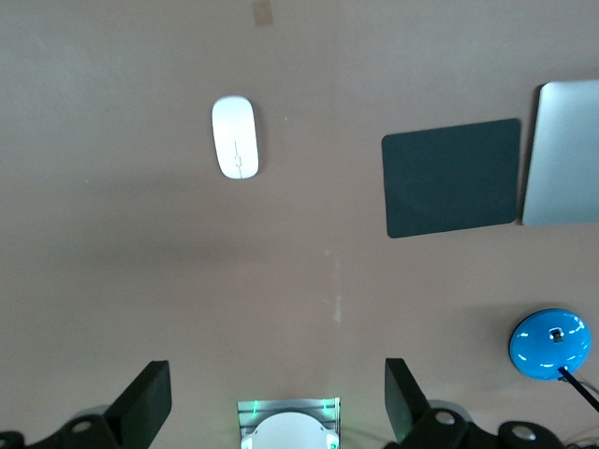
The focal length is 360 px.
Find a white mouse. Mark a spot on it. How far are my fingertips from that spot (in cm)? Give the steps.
Where the fingertips would meet: pixel (279, 365), depth ≈ 16.4 cm
White mouse: pixel (234, 125), depth ≈ 49.8 cm
Ahead = object depth - fingertip depth = 49.8 - 16.4 = 33.4 cm
Right of the fingertips ≈ -8.3 cm
Down from the fingertips ≈ -20.4 cm
Distance = √(ahead² + right² + down²) = √(33.4² + (-8.3)² + (-20.4)²) = 40.0 cm
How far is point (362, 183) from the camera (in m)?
0.547
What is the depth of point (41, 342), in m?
0.621
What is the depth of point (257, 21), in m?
0.472
